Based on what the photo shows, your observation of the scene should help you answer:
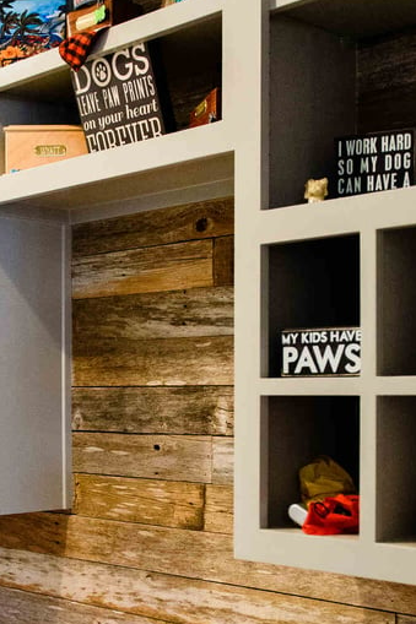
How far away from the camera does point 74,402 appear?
2264 millimetres

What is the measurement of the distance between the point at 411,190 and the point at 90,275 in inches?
39.6

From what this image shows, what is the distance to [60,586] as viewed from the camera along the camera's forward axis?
224cm

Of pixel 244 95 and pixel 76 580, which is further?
pixel 76 580

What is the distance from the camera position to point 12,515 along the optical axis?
2.32 meters

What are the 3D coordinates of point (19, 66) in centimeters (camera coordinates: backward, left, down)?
(-203, 37, -47)

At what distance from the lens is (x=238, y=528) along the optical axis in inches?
60.4

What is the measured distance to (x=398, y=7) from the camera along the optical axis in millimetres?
1662

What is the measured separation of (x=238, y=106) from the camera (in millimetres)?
1601

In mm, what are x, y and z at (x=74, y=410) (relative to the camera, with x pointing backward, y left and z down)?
(-2260, 296, 218)

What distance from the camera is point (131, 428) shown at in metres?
2.13

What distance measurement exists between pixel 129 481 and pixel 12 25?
0.94 metres

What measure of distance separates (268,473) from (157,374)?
602 mm

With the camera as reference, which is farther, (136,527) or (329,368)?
(136,527)

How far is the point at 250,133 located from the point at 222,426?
61 cm

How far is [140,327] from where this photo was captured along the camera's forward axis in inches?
83.9

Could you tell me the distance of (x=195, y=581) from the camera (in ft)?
6.45

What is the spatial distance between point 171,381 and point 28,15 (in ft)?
2.53

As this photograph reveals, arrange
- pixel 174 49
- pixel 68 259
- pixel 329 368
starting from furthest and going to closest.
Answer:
pixel 68 259 > pixel 174 49 > pixel 329 368

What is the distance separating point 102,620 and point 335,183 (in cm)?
109

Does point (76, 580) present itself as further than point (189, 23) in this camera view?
Yes

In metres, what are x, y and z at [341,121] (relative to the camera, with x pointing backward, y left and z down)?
(-1.77, -0.21, -0.31)

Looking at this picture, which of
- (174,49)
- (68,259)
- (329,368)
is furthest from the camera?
(68,259)
